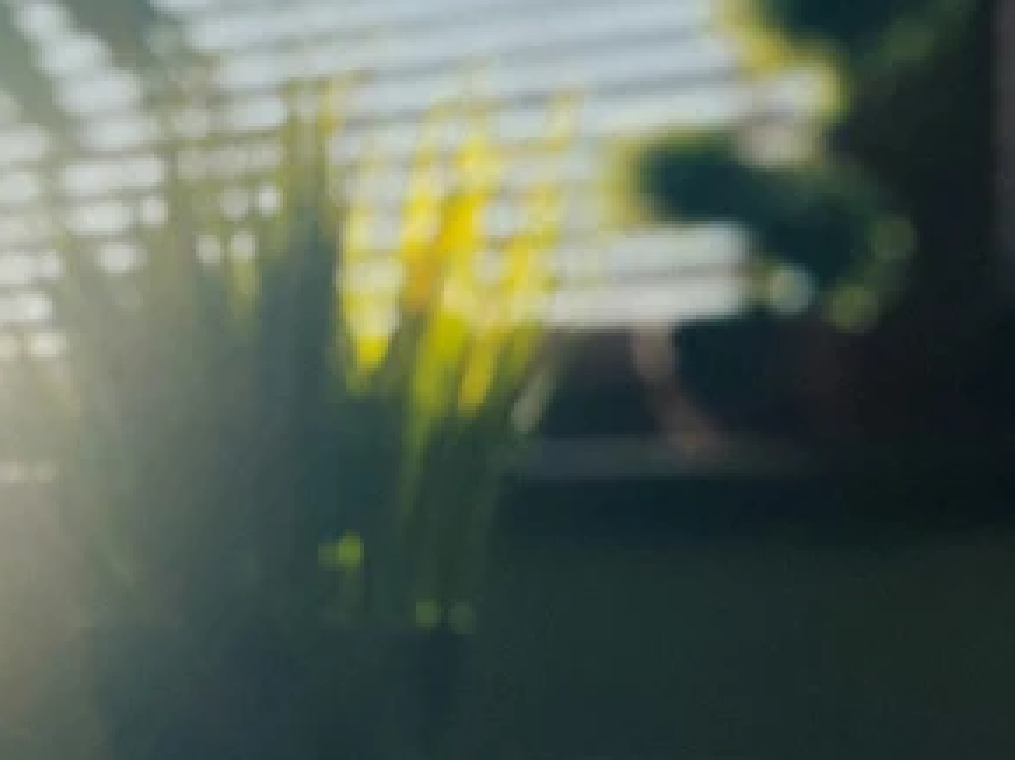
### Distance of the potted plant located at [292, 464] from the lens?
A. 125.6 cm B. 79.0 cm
B

